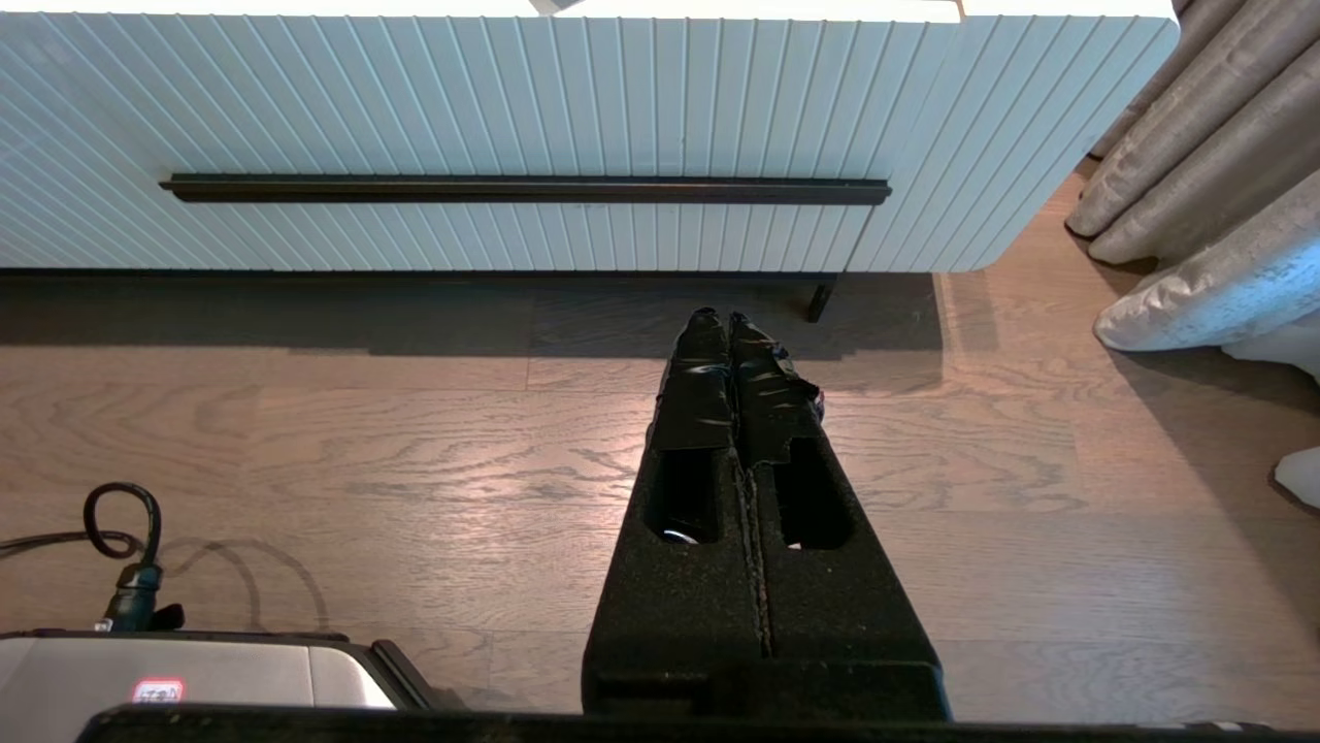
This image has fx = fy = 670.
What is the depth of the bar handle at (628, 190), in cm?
54.9
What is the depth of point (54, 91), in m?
0.467
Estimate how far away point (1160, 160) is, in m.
0.709
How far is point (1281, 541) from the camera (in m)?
0.691
